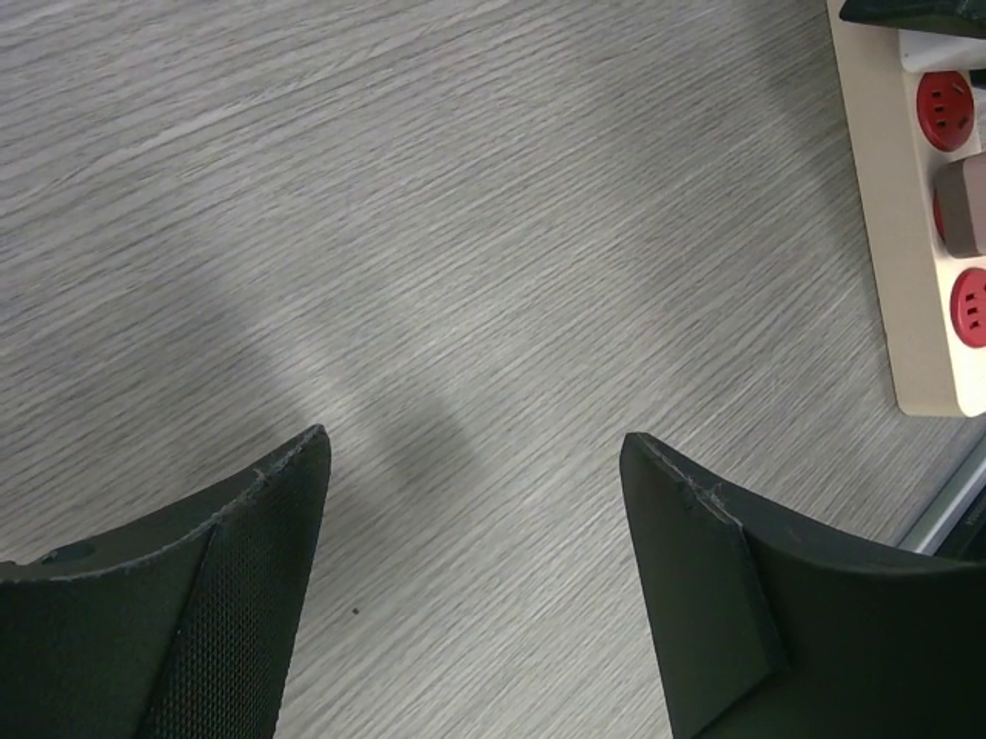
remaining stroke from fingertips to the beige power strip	0.092 m
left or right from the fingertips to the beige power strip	Right
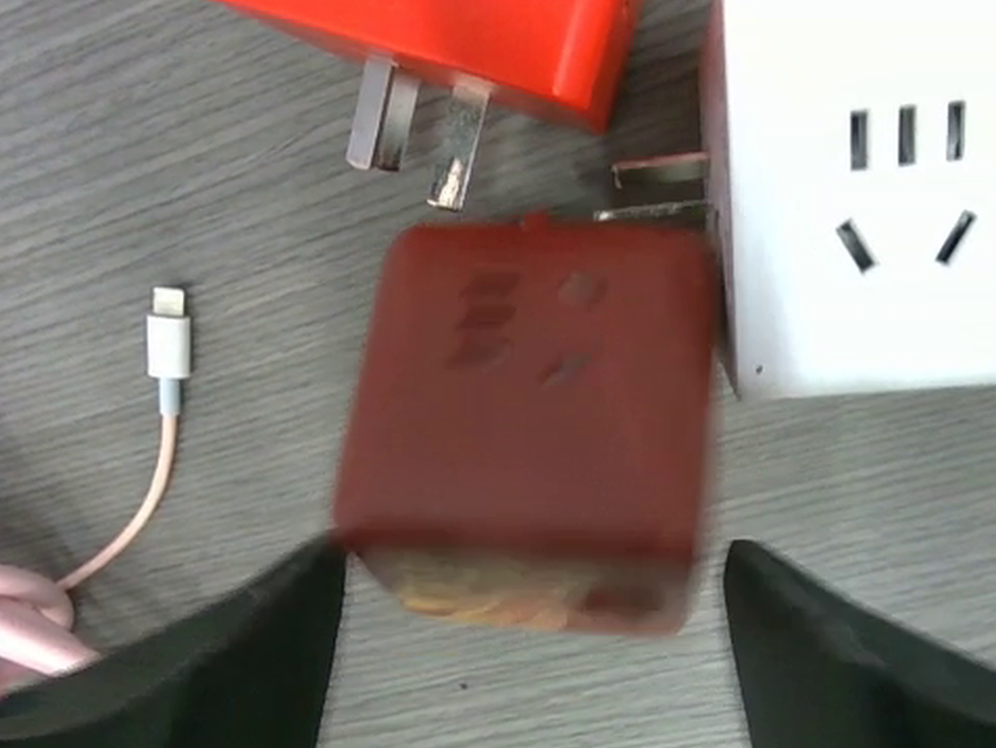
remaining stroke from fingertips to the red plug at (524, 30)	0.035 m
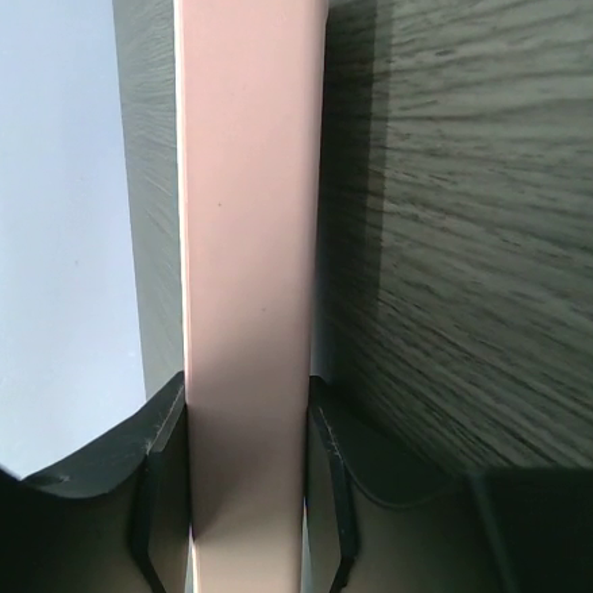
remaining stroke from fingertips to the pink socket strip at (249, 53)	0.015 m
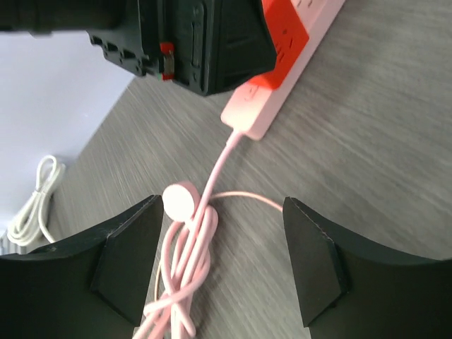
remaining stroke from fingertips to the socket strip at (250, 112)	0.125 m
